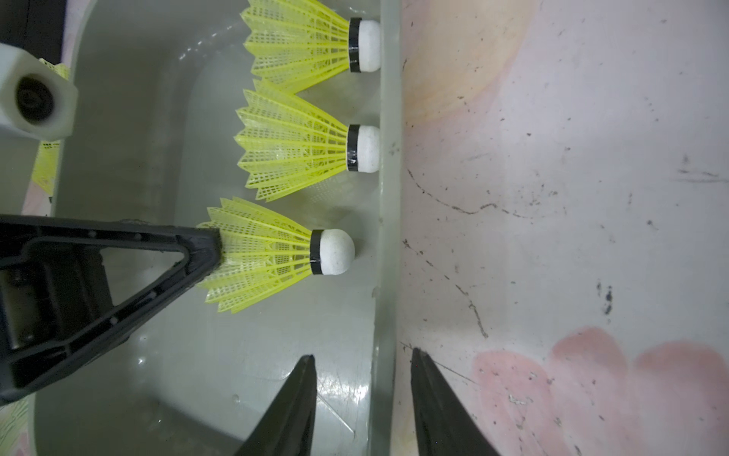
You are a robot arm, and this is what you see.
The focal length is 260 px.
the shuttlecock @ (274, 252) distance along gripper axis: 52 mm.
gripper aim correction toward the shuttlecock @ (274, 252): Left 47 mm, up 14 mm.
